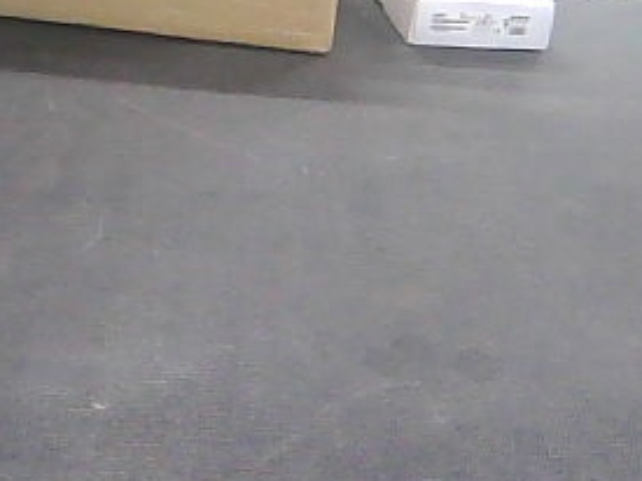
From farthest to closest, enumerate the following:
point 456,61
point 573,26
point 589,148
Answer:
1. point 573,26
2. point 456,61
3. point 589,148

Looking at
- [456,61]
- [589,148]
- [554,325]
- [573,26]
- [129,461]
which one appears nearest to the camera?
[129,461]

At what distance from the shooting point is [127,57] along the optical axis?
967 mm

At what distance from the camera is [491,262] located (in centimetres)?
69.8

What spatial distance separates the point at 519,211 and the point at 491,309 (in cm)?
14.3

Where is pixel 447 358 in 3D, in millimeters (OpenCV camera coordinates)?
(65, 61, 592)

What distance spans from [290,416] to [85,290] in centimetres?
15.2

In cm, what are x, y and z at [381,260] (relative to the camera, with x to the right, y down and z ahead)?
(3.6, 1.2, 68.5)

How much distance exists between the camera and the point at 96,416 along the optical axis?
52.3 cm

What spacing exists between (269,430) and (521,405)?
0.127m

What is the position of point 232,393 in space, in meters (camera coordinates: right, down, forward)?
(-0.042, 0.073, 0.549)

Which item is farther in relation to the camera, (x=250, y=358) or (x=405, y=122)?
(x=405, y=122)

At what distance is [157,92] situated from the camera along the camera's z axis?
0.906 meters

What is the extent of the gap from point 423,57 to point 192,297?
49.9 centimetres

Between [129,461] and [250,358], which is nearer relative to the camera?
[129,461]

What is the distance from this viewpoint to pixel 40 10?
1011 mm

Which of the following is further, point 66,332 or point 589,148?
point 589,148

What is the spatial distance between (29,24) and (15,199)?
0.346 m

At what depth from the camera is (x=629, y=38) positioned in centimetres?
118.0

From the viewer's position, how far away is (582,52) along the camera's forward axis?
1.119 metres

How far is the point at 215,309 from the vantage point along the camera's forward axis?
617 mm

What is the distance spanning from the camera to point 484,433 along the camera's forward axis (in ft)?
1.756

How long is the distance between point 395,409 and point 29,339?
0.183 metres
